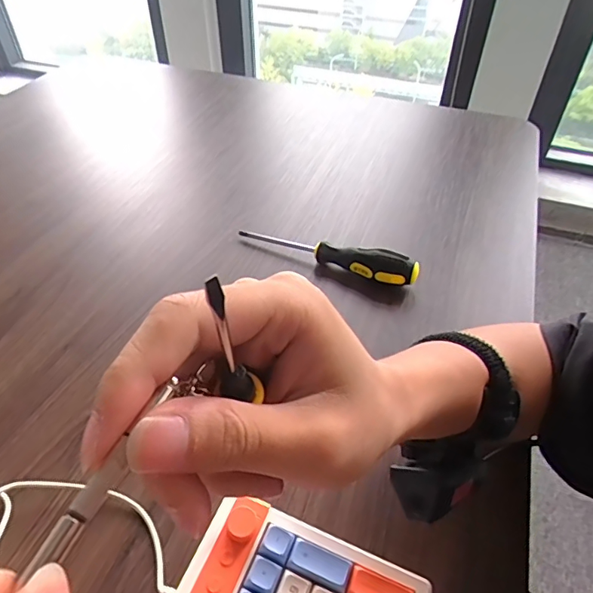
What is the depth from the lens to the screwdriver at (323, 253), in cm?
50.6
